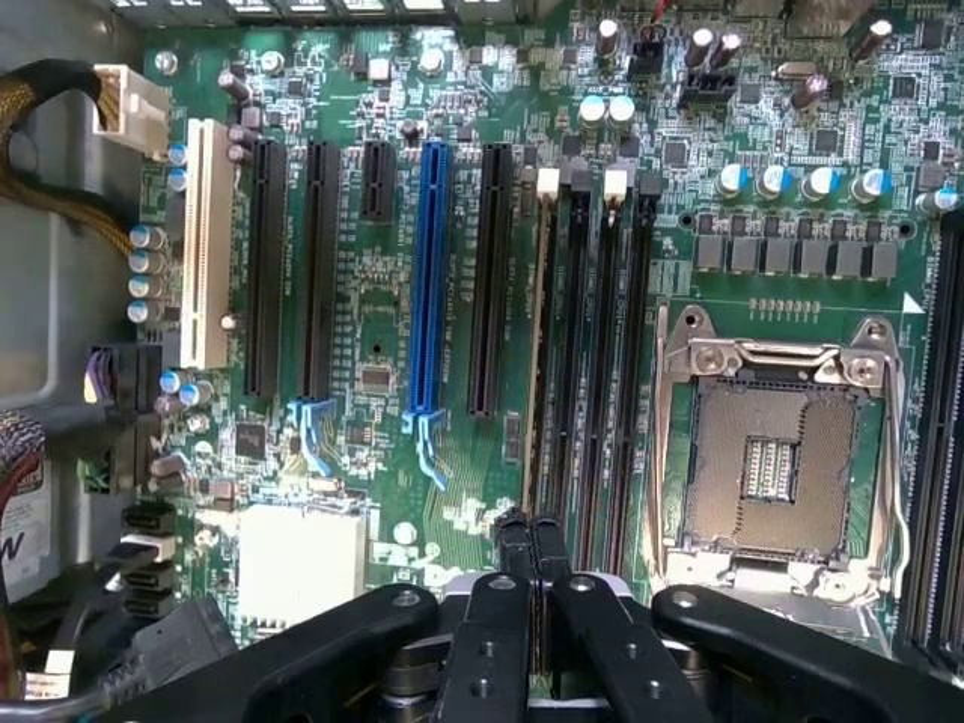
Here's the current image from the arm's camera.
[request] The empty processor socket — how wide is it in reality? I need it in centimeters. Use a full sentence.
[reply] From the image, the width of the empty processor socket is estimated at 4.9 centimeters.
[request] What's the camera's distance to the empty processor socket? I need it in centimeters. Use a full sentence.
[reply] The scene depth at the empty processor socket is 19.4 centimeters.
